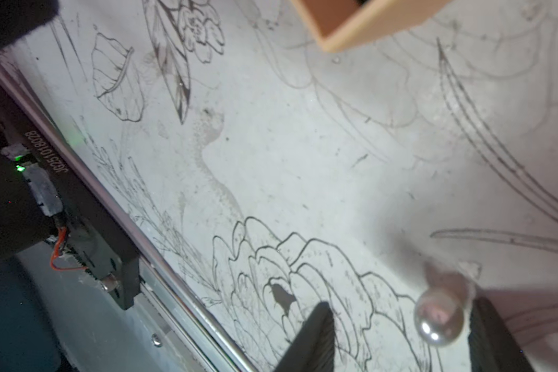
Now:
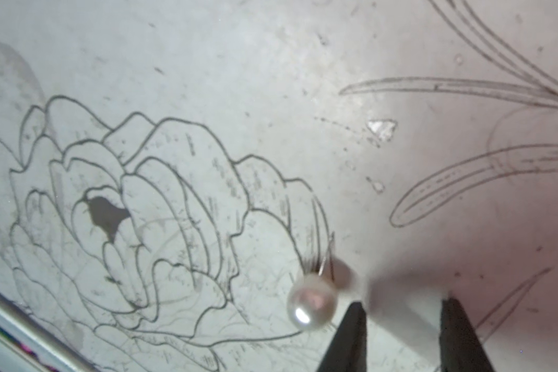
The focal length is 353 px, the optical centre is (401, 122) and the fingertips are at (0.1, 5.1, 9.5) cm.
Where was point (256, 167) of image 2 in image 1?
[375, 281]
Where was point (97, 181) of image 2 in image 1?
[275, 273]
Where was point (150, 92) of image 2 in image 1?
[301, 220]
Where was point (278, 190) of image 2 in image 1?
[393, 302]
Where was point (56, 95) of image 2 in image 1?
[249, 216]
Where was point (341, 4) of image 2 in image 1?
[423, 170]
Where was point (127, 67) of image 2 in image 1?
[286, 202]
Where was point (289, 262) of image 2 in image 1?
[408, 359]
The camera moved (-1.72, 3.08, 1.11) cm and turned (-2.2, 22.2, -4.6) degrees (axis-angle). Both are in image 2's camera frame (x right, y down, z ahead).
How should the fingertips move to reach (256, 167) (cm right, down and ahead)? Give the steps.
Match in image 1: (375, 281)
Lens distortion: small, but non-square pixels can throw off triangulation
Depth ~ 9.4 cm
Right of the camera = (x - centre x) * depth / focal length = (256 - 401) * 9.4 / 353 = -3.9 cm
Down from the camera = (y - centre y) * depth / focal length = (167 - 122) * 9.4 / 353 = 1.2 cm
From the fingertips = (right, down, depth) - fingertips = (-3.9, 1.2, 9.4) - (0.1, 5.1, 9.5) = (-4.0, -3.9, -0.1) cm
Between the fingers? no
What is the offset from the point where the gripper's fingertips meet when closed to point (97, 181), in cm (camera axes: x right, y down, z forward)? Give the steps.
Match in image 1: (275, 273)
Lens distortion: small, but non-square pixels can throw off triangulation
Depth ~ 10.7 cm
Right of the camera = (x - centre x) * depth / focal length = (97 - 401) * 10.7 / 353 = -9.2 cm
Down from the camera = (y - centre y) * depth / focal length = (181 - 122) * 10.7 / 353 = 1.8 cm
From the fingertips = (right, down, depth) - fingertips = (-9.2, 1.8, 10.7) - (0.1, 5.1, 9.5) = (-9.3, -3.3, 1.2) cm
Between the fingers? no
